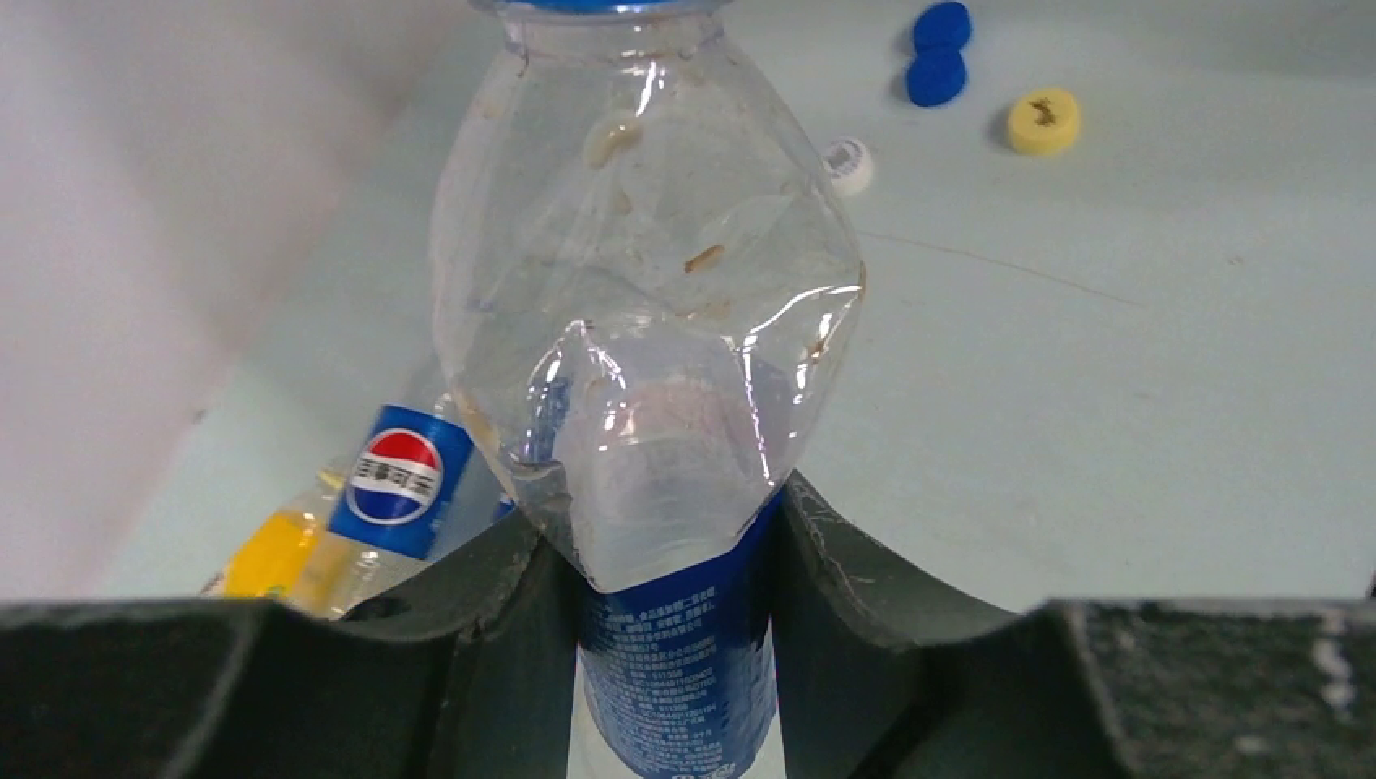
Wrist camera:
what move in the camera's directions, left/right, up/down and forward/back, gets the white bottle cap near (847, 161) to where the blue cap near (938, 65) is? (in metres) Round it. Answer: 0.05 metres right / 0.05 metres up / 0.01 metres back.
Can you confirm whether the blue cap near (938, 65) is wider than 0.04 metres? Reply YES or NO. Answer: NO.
